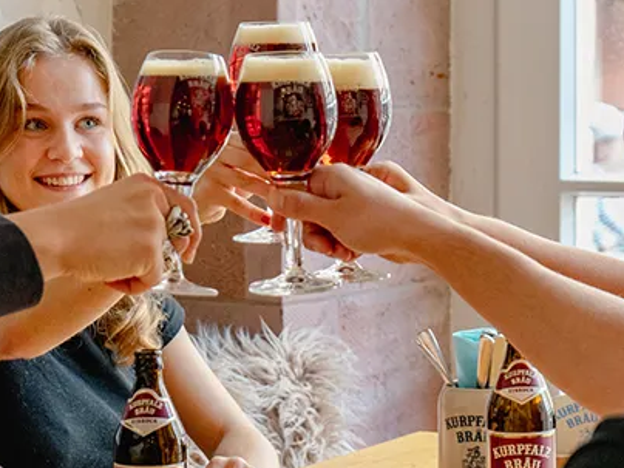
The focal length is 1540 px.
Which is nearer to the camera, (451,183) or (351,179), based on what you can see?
(351,179)

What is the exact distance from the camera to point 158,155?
1.46 metres

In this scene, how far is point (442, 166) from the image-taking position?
3.49 meters

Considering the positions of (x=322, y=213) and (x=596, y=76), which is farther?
(x=596, y=76)

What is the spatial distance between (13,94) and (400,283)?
126 cm

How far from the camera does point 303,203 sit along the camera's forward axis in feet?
5.16

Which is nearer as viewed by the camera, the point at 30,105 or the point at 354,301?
the point at 30,105

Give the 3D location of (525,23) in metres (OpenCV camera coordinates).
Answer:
(0.47, -0.46, 3.41)

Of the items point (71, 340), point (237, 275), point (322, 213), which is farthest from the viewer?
point (237, 275)

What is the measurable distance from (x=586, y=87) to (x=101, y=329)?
57.5 inches

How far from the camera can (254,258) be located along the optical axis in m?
3.08

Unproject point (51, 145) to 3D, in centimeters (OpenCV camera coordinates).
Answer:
(-40, -14, 237)

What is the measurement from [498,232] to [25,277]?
2.84 feet

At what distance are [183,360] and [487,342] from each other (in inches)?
23.6

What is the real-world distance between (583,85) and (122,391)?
4.76 ft

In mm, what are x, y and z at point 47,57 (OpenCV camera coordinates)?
(-417, -277, 2417)

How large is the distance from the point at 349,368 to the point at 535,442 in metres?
1.28

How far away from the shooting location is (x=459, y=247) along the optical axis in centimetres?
163

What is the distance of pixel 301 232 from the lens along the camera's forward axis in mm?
1686

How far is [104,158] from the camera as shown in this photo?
95.2 inches

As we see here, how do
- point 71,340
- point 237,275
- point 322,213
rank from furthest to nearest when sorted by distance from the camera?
point 237,275 → point 71,340 → point 322,213

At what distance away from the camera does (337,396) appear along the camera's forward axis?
2943 millimetres

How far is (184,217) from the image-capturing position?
1414 millimetres
